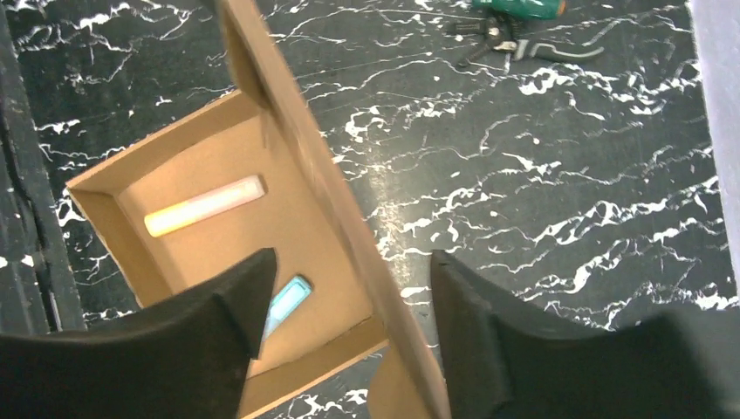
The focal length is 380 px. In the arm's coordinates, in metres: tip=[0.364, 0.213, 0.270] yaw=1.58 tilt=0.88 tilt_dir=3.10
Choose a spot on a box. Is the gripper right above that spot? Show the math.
Box: at (250, 135)
Where the gripper would land: (347, 232)
Gap right in the picture ≈ -0.098 m
Gap up in the picture ≈ 0.101 m
Picture right, in the arm's axes = (cos(yaw), sin(yaw)) = (cos(1.58), sin(1.58)) = (-0.009, 1.000)
Picture up, in the arm's axes = (-sin(yaw), cos(yaw)) = (-1.000, -0.009)
Move = gap right × picture right + gap up × picture up = -0.098 × (-0.009, 1.000) + 0.101 × (-1.000, -0.009) = (-0.100, -0.099) m
Goal = tip + move = (0.364, 0.213) + (-0.100, -0.099) = (0.264, 0.114) m
Distance to move = √((-0.100)² + (-0.099)²) = 0.141 m
Lined up (within 0.02 m)? 0.141 ≥ 0.02, so no
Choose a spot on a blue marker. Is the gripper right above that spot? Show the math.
Blue marker: at (291, 296)
Where the gripper would land: (347, 232)
Gap right in the picture ≈ -0.057 m
Gap up in the picture ≈ -0.063 m
Picture right, in the arm's axes = (cos(yaw), sin(yaw)) = (cos(1.58), sin(1.58)) = (-0.009, 1.000)
Picture up, in the arm's axes = (-sin(yaw), cos(yaw)) = (-1.000, -0.009)
Move = gap right × picture right + gap up × picture up = -0.057 × (-0.009, 1.000) + (-0.063) × (-1.000, -0.009) = (0.064, -0.056) m
Goal = tip + move = (0.364, 0.213) + (0.064, -0.056) = (0.428, 0.157) m
Distance to move = √(0.064² + (-0.056)²) = 0.085 m
Lined up (within 0.02 m)? 0.085 ≥ 0.02, so no
